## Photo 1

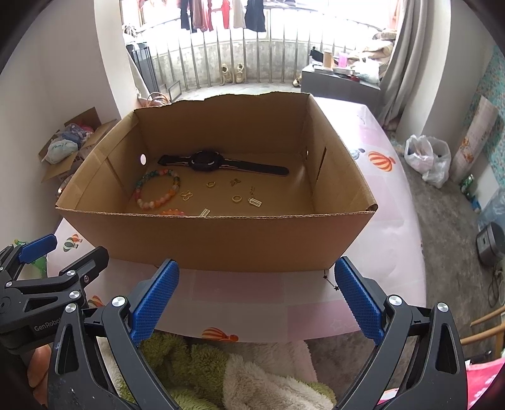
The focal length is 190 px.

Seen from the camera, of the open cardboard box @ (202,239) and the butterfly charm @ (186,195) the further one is the butterfly charm.
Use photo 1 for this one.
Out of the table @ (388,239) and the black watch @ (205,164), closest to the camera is the table.
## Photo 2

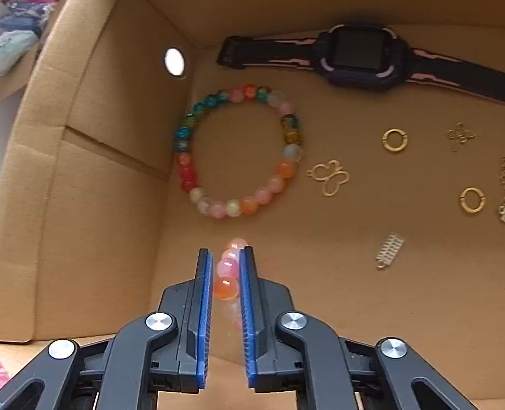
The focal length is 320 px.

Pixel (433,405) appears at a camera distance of 57 mm.
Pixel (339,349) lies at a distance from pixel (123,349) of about 56 mm.
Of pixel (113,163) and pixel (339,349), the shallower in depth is pixel (339,349).
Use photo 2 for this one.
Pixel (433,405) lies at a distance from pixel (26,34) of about 1100 mm.
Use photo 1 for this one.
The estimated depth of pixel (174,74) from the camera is 1886 mm.
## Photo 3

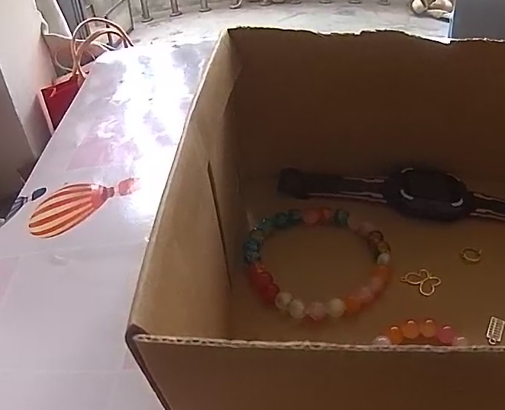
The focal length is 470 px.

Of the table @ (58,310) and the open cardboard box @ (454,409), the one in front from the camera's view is the open cardboard box.
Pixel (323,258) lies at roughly 276 mm from the camera.
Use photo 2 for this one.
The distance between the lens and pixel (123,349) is 73 mm.
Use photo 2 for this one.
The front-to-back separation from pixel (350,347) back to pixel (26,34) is 592 mm.
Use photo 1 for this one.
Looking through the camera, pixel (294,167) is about 297 mm away.
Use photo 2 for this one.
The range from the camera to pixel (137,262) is 202 mm.
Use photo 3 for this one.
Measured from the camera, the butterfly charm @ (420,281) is 256 mm away.
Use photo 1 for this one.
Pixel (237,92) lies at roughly 1881 mm from the camera.
